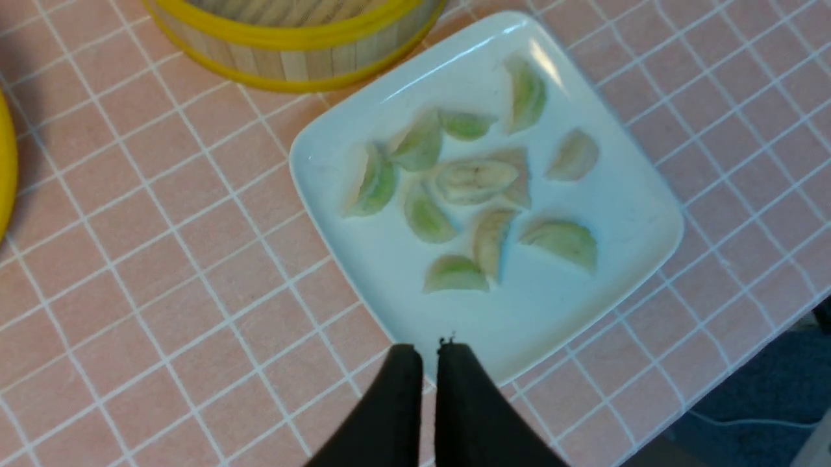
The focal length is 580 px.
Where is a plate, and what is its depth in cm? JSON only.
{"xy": [517, 322], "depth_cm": 42.2}
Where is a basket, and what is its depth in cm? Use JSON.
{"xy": [289, 46], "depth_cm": 39.1}
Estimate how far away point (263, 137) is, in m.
0.441
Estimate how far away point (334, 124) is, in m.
0.430
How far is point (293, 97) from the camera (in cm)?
45.2
